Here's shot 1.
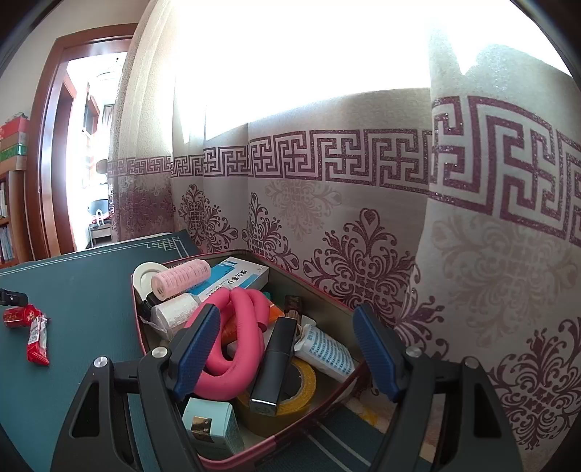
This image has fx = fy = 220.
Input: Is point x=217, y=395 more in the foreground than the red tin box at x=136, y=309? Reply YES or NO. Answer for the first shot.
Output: YES
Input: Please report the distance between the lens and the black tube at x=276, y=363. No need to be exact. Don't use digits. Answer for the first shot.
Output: Thirteen centimetres
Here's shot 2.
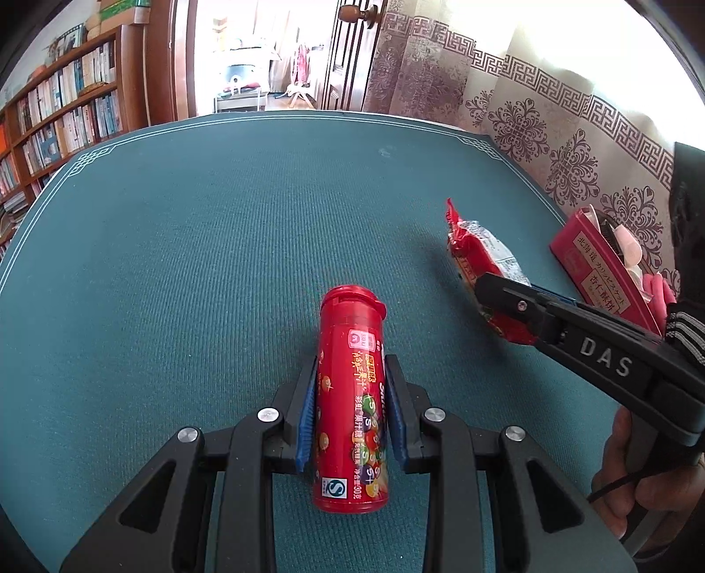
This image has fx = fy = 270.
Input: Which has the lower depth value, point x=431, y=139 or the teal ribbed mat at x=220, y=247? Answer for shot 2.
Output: The teal ribbed mat at x=220, y=247
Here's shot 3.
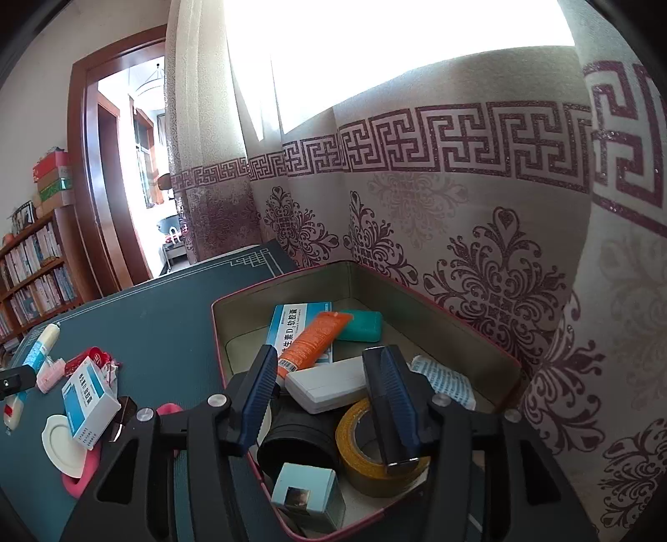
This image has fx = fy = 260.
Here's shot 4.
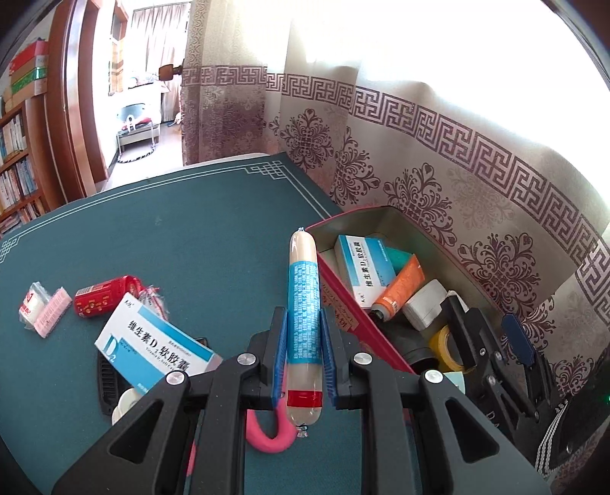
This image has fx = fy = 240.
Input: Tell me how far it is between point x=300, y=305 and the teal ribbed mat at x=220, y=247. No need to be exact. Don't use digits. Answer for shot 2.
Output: Seven centimetres
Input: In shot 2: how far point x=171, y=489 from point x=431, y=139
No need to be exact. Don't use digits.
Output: Forty-five centimetres
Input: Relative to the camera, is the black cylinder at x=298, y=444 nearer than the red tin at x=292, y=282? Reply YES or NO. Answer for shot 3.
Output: YES
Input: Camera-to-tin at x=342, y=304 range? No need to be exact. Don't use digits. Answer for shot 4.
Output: Twenty-one centimetres
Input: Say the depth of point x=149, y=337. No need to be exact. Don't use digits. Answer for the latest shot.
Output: Fifteen centimetres
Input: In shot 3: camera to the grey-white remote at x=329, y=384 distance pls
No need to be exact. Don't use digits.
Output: Sixteen centimetres
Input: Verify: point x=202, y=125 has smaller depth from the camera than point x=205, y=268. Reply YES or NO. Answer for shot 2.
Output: NO
